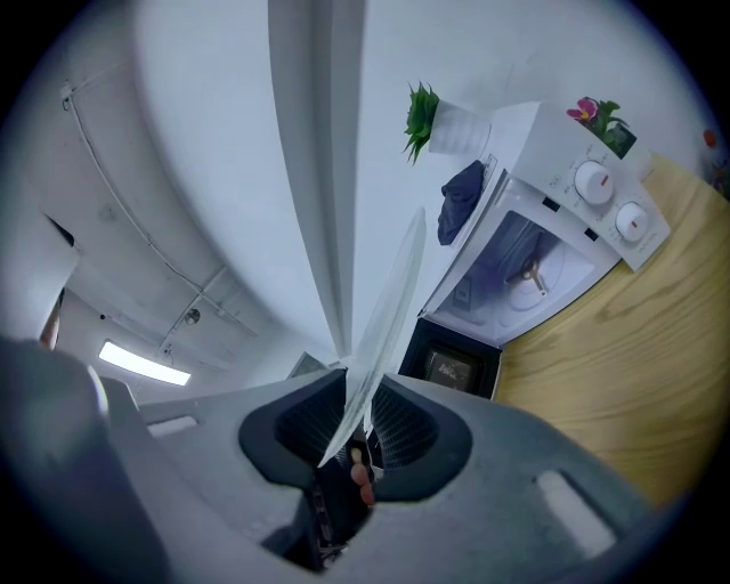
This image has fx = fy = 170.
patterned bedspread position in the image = Not in view.
